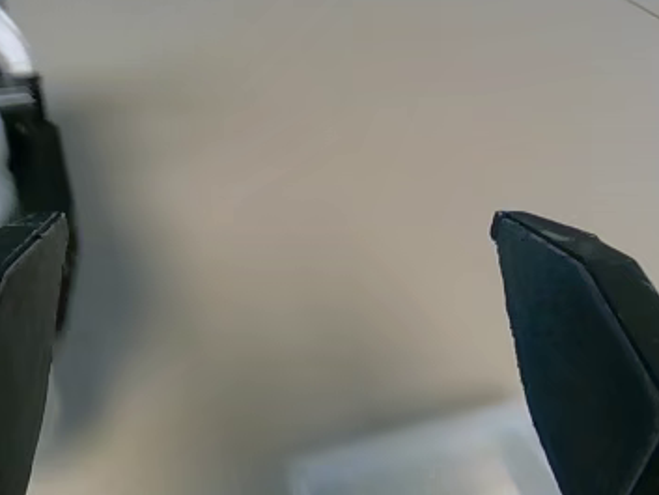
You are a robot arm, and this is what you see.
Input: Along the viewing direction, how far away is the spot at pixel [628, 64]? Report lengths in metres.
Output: 0.514 m from the camera.
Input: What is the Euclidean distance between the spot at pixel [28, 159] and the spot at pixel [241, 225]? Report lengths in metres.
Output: Estimated: 0.204 m.
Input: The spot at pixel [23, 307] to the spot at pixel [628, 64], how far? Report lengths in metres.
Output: Estimated: 0.497 m.
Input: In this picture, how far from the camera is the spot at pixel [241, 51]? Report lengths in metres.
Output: Estimated at 0.530 m.
